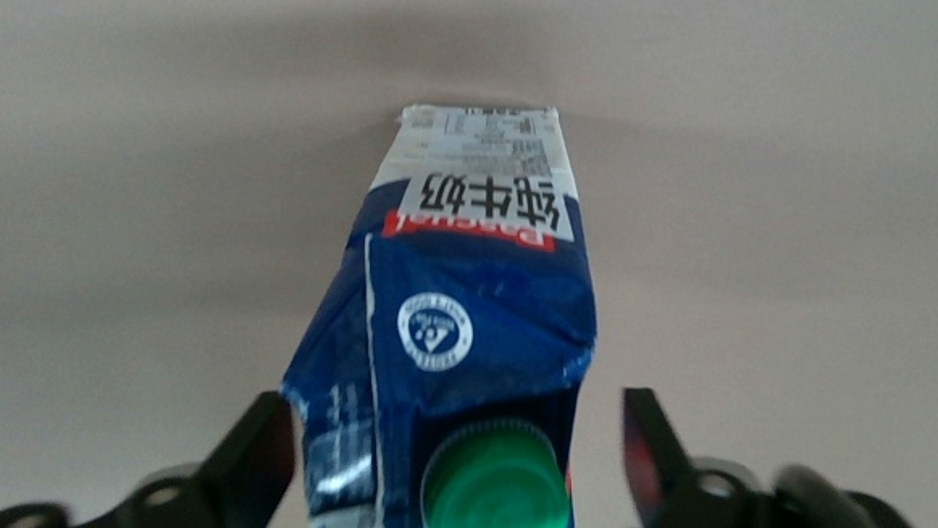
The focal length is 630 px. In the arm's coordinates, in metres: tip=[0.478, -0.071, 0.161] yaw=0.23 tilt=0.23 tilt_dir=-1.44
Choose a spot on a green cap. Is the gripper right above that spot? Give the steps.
Green cap: at (494, 490)
Where the gripper would land: (456, 404)
Gap right in the picture ≈ 0.011 m
Gap up in the picture ≈ 0.007 m, after correcting for the viewing angle (in raw pixels, the point is below the landing spot)
Picture right, in the arm's axes = (cos(yaw), sin(yaw)) = (cos(0.23), sin(0.23)) = (0.974, 0.228)
Picture up, in the arm's axes = (-sin(yaw), cos(yaw)) = (-0.228, 0.974)
Move = gap right × picture right + gap up × picture up = 0.011 × (0.974, 0.228) + 0.007 × (-0.228, 0.974) = (0.009, 0.009) m
Target = tip + move = (0.478, -0.071) + (0.009, 0.009) = (0.487, -0.062) m
Distance to move = √(0.009² + 0.009²) = 0.013 m
Lined up (within 0.02 m)? 0.013 < 0.02, so yes
